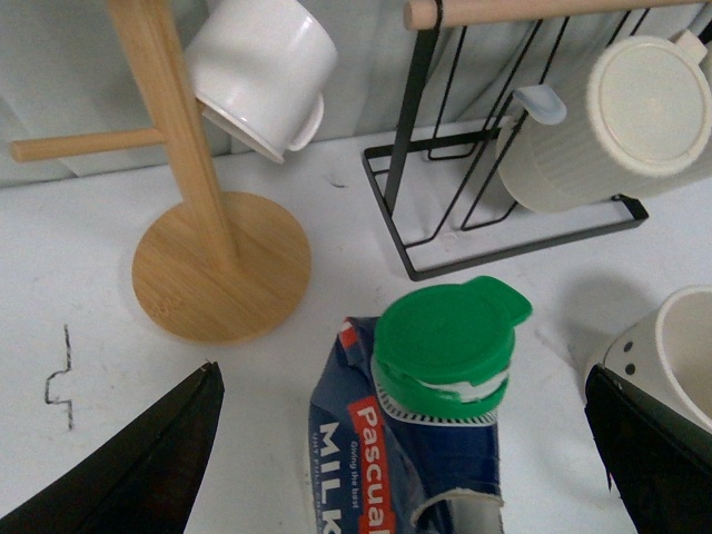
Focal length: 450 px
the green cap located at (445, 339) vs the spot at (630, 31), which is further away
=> The spot at (630, 31).
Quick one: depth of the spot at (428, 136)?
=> 40.6 centimetres.
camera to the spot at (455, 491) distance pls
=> 8.3 centimetres.
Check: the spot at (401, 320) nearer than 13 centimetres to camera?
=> Yes.
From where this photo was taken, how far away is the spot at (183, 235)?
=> 32.9 centimetres.
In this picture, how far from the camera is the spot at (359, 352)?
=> 14.5 centimetres.
